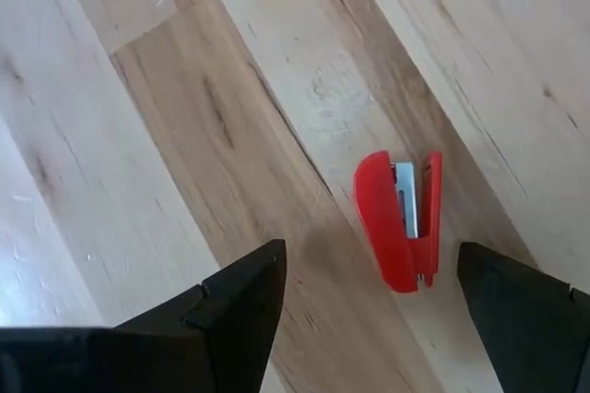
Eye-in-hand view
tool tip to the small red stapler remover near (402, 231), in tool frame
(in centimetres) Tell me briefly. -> 0.5 cm right, 1.5 cm up and 0.8 cm back, relative to the hand.
